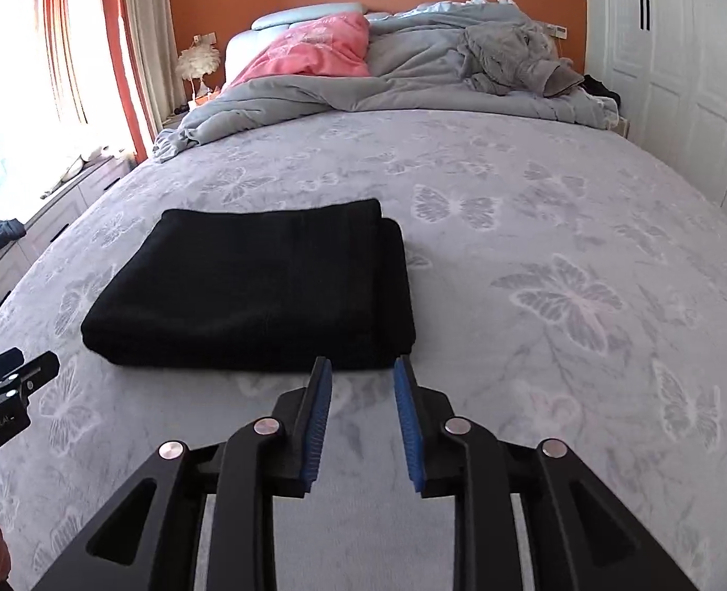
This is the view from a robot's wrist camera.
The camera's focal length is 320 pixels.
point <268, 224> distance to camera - 319 millimetres.
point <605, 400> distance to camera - 195 millimetres.
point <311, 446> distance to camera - 78 millimetres.
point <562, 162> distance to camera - 548 millimetres.
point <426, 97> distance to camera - 884 millimetres.
